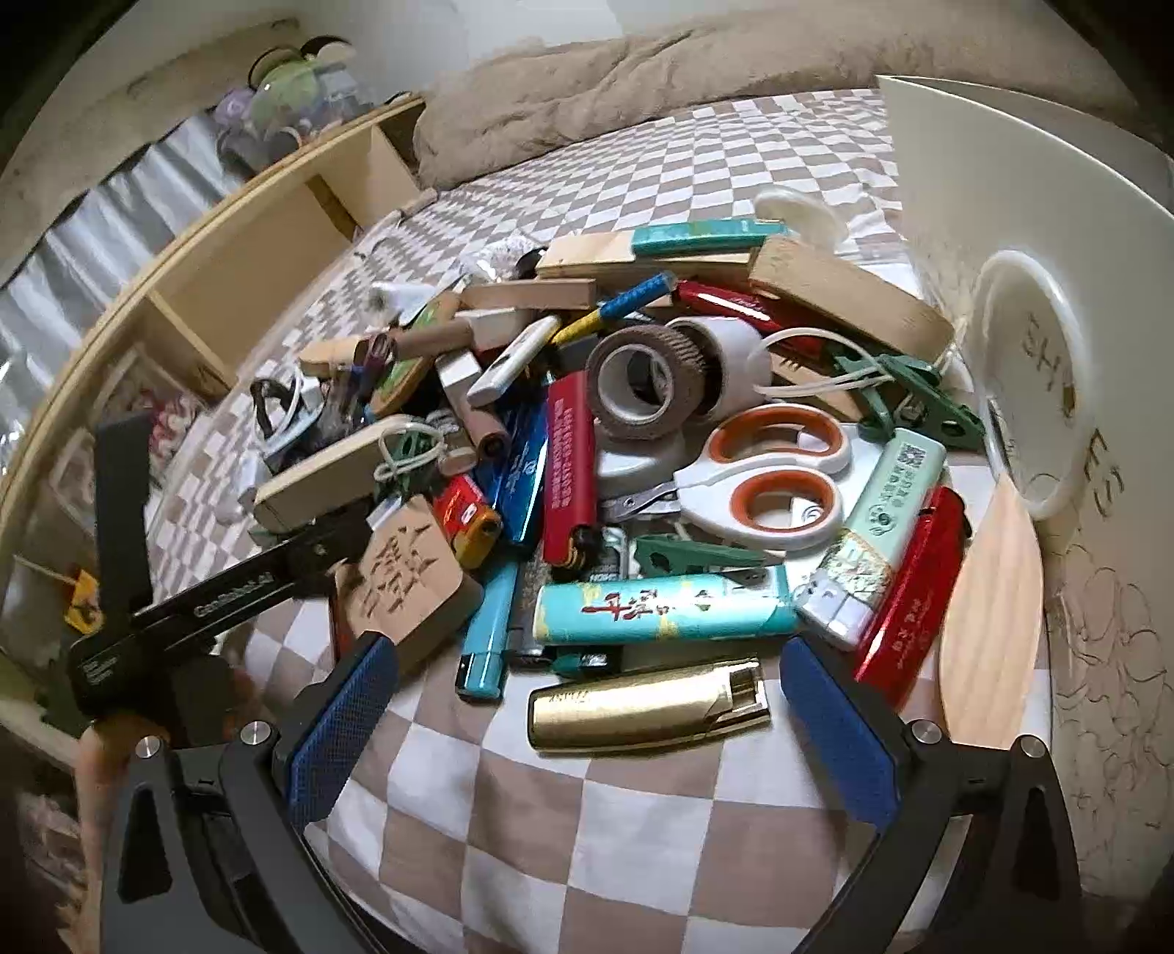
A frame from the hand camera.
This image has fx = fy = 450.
1. Between the wooden shelf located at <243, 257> and the gold lighter located at <650, 709>, which is nearer the lens?
gold lighter
2. From where the camera stands, is the teal lighter located at <661, 610> or the brown tape roll closer?
teal lighter
3. Please work out how wide the teal lighter located at <661, 610> is. Answer in cm. Round it. Digits only.
2
